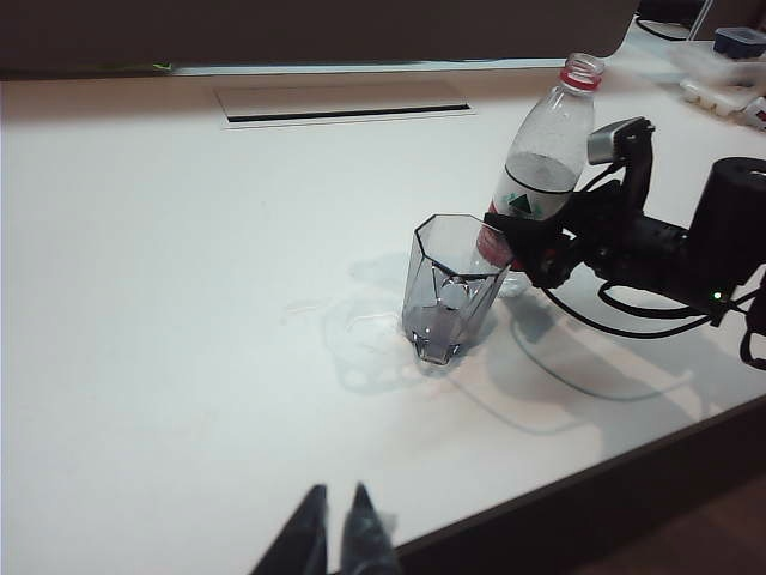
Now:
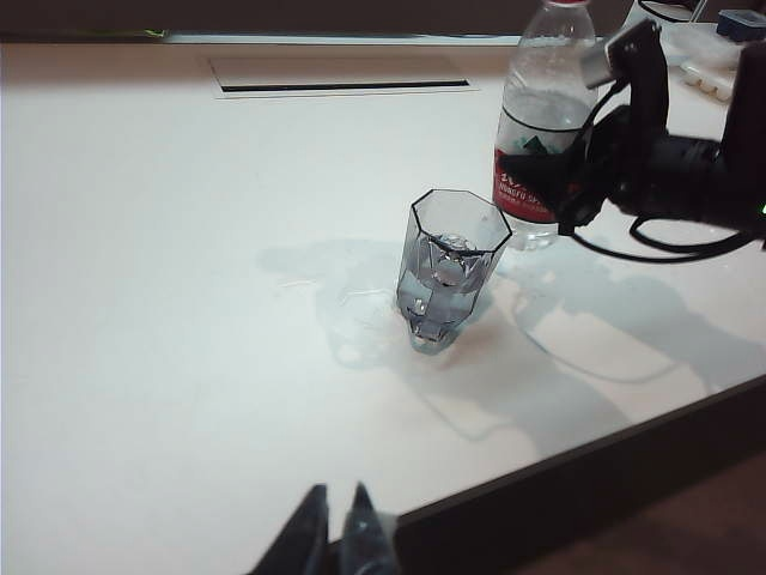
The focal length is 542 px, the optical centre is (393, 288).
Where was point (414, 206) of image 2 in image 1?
[418, 232]
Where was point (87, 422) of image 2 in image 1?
[100, 451]
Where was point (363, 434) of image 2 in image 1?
[371, 459]
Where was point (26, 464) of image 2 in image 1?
[41, 494]
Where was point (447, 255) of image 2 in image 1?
[450, 280]
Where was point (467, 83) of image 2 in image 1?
[468, 106]
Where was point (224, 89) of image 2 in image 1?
[230, 119]
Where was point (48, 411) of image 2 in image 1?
[61, 441]
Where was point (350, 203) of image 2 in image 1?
[354, 228]
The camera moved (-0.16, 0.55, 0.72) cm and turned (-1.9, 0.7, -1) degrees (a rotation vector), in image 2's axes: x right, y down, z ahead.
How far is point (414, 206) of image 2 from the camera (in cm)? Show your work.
Same point in image 1: (418, 232)
Lens distortion: small
With the camera's turn undone = (418, 232) rotated by (1.9, -0.7, 1) degrees = (413, 214)
Shift in y = 214 - 206 = 8 px, too small to triangulate
Depth: about 42.1 cm
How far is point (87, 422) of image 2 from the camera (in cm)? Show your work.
Same point in image 1: (100, 451)
Lens distortion: small
With the camera's turn undone = (100, 451) rotated by (1.9, -0.7, 1) degrees = (91, 427)
Shift in y = 427 - 422 = 5 px, too small to triangulate
Depth: about 36.5 cm
